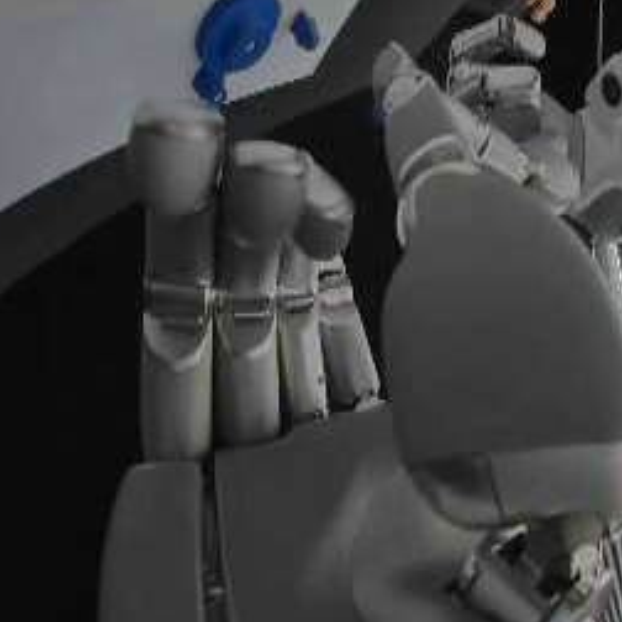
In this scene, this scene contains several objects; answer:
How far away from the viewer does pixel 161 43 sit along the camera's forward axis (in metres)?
0.15

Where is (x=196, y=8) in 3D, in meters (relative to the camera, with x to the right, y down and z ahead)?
(-0.071, -0.128, 0.150)

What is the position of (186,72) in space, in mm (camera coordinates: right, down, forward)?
(-88, -119, 191)

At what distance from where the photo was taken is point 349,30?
0.30 meters

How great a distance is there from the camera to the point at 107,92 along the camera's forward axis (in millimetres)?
156

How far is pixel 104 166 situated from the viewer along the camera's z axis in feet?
0.71

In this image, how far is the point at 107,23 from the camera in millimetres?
119

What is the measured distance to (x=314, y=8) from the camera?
0.731 feet

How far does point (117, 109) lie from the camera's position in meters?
0.17

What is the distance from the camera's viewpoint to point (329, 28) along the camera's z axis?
265mm

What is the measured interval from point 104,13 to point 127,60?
34mm

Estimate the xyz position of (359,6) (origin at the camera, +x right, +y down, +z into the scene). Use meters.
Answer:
(0.038, -0.237, 0.265)

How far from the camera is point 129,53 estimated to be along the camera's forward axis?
0.14 m
